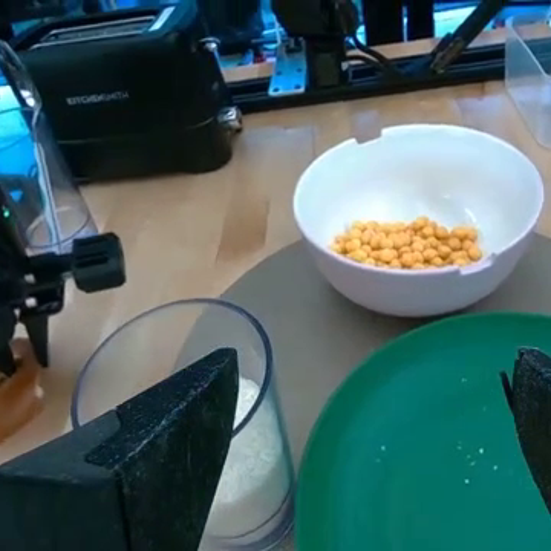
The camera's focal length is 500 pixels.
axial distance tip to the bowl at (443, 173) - 345 millimeters
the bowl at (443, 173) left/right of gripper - right
